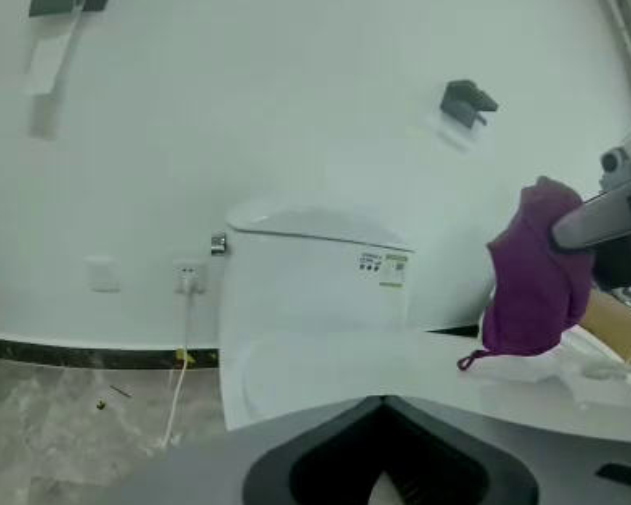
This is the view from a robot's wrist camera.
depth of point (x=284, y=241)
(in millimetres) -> 410
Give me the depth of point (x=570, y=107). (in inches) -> 30.5
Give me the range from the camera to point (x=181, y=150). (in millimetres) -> 575
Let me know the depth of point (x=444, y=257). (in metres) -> 0.922
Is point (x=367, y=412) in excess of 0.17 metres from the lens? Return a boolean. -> false
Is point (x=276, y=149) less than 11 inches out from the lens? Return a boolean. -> false
